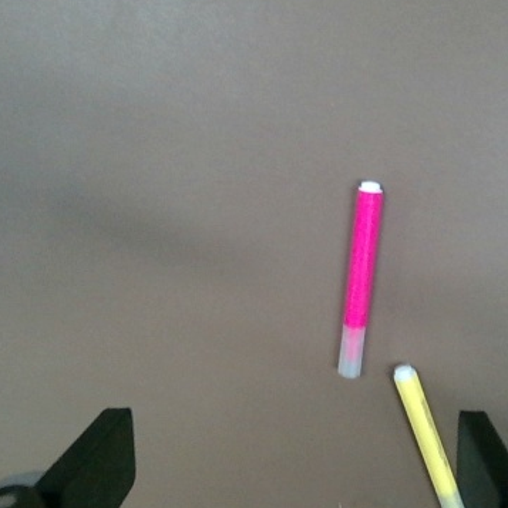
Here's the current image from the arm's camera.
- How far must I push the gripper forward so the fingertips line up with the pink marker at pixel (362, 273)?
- ~200 millimeters
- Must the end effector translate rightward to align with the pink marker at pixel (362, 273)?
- Yes
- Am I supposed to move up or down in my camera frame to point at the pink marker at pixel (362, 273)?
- Up
